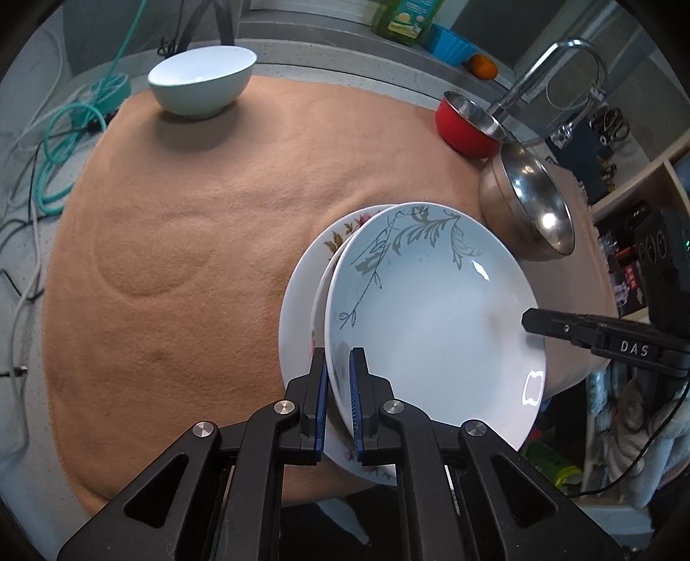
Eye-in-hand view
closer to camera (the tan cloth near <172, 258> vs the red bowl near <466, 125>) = tan cloth
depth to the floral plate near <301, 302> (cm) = 13.6
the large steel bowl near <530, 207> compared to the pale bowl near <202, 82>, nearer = pale bowl
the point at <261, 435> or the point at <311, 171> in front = point at <261, 435>
